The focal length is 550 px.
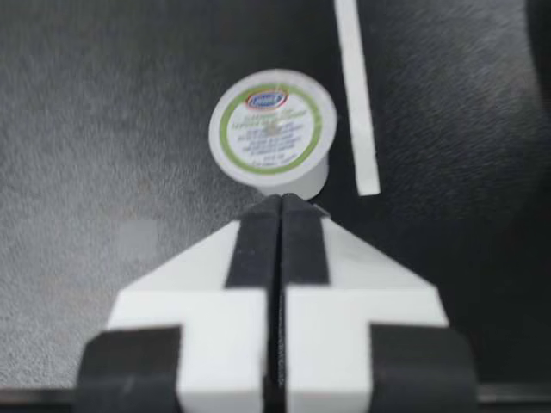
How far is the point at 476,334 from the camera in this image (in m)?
0.210

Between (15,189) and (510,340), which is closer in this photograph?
(510,340)

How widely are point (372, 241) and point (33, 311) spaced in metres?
0.152

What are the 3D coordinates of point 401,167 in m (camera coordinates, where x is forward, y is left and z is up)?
(0.238, -0.056, 0.020)

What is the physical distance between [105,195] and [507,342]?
0.603ft

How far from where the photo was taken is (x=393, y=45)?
0.854 feet

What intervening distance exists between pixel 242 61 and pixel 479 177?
0.125 metres

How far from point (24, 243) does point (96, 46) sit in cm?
11.1

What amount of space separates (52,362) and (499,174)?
0.675ft

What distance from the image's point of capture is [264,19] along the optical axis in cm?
27.7

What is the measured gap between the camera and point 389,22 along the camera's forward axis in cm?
26.5

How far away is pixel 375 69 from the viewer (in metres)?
0.258

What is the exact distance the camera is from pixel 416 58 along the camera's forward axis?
25.6cm

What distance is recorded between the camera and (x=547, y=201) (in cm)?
22.3

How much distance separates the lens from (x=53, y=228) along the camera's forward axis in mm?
256

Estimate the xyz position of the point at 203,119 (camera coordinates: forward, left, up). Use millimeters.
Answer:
(263, 33, 46)

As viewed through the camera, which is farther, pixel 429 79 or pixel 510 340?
pixel 429 79

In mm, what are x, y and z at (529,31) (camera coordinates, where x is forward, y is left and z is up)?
(251, -118, 84)

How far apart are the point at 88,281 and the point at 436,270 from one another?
5.89 inches

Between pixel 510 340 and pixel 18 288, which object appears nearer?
pixel 510 340

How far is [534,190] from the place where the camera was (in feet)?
0.739
